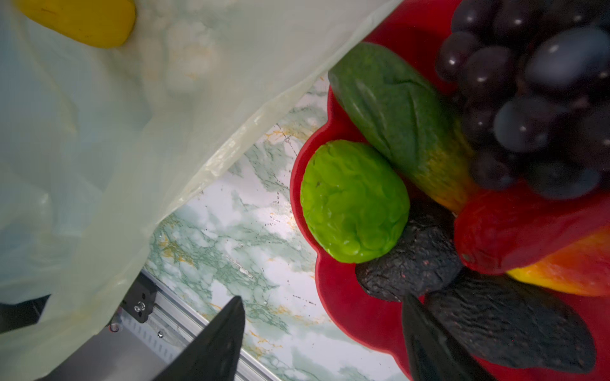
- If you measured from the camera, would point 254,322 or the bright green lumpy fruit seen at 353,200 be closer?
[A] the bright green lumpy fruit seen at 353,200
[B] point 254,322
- [A] the bright green lumpy fruit seen at 353,200
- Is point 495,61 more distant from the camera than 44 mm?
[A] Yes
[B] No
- [A] Yes
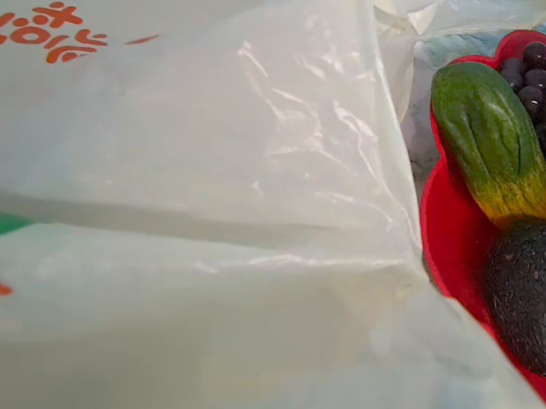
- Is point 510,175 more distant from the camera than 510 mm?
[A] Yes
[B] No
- [B] No
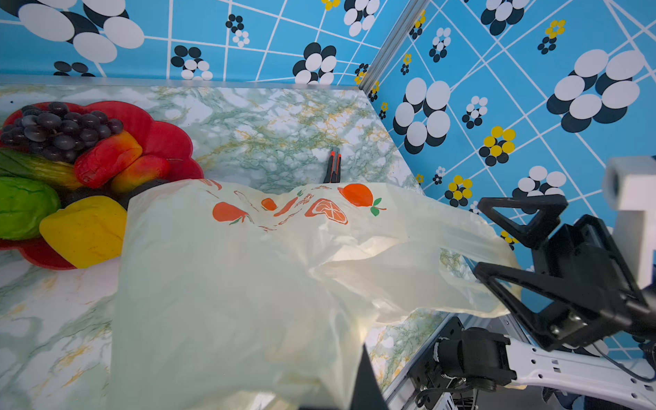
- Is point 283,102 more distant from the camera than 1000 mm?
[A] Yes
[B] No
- [B] No
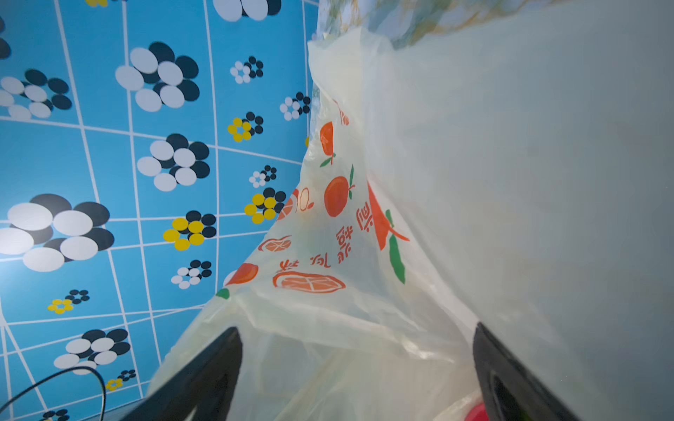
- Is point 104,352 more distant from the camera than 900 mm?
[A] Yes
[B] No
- [B] No
